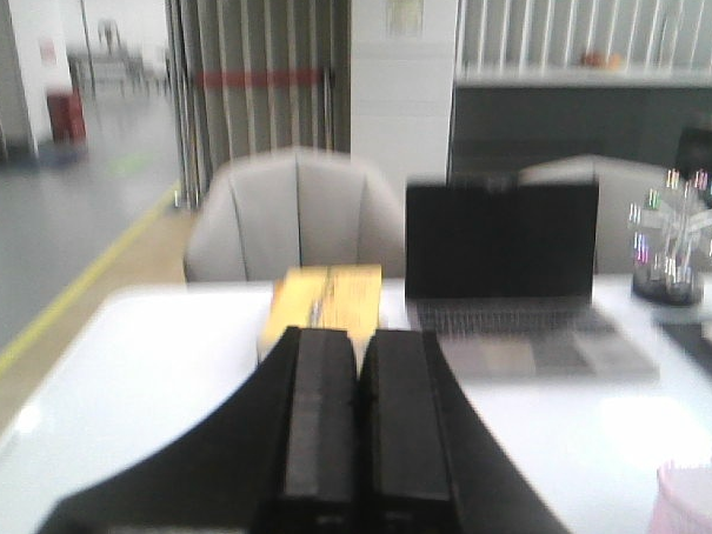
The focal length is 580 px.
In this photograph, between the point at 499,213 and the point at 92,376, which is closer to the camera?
the point at 92,376

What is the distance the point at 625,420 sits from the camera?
68.0cm

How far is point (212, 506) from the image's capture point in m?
0.064

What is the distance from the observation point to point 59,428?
671 millimetres

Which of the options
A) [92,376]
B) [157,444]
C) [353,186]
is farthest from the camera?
[353,186]

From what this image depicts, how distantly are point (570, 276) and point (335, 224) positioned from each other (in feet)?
1.748

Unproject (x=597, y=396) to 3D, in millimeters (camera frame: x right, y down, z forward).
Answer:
(296, 159, 718)

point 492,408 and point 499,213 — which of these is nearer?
point 492,408

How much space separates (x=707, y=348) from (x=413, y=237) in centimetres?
43.9

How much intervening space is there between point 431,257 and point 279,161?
1.676ft

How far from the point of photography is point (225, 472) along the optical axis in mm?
70

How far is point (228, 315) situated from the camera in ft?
2.981

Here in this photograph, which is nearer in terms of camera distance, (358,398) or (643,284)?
(358,398)

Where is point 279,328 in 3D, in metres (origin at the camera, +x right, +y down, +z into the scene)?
(-0.098, 0.079, 0.748)

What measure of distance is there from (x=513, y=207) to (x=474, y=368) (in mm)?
274

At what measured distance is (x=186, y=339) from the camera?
0.846 meters

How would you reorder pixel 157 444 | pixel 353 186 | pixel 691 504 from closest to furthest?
pixel 691 504, pixel 157 444, pixel 353 186

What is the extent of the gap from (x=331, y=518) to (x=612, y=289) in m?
1.022

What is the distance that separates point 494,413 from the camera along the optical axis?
69.1 centimetres

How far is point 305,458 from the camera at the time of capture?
79mm

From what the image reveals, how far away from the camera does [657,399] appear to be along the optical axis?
71.6cm

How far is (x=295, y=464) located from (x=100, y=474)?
61.5 centimetres

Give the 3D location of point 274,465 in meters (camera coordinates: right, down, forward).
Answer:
(-0.010, 0.025, 0.074)
